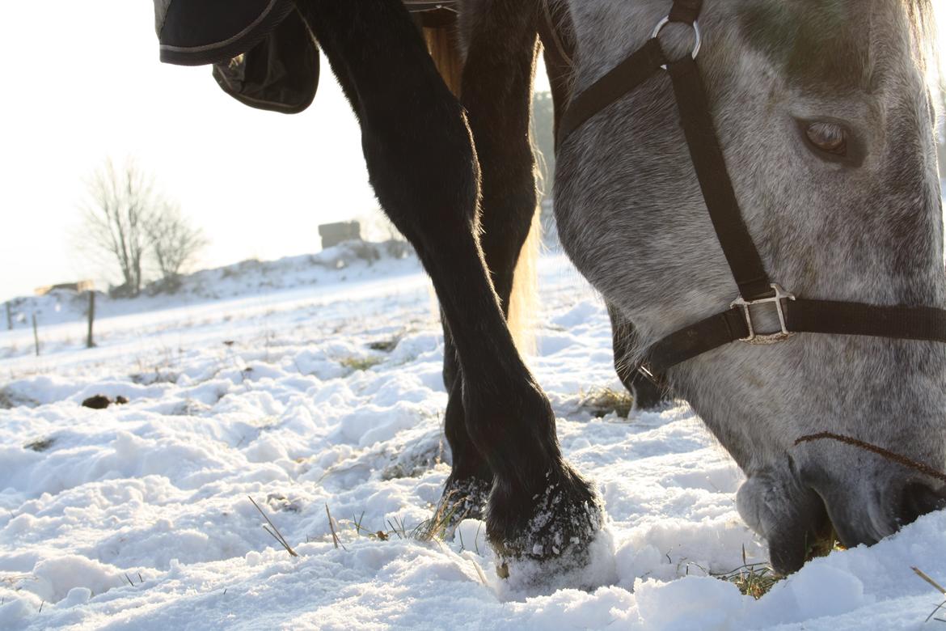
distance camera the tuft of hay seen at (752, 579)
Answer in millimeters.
828 millimeters
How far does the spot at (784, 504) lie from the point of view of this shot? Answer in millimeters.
816 millimeters
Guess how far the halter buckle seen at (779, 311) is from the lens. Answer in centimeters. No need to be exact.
83 centimeters
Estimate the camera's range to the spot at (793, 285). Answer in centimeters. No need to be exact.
83 centimeters
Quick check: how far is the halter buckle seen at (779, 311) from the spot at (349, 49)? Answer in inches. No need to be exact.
19 inches
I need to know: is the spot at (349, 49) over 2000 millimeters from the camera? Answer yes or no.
No
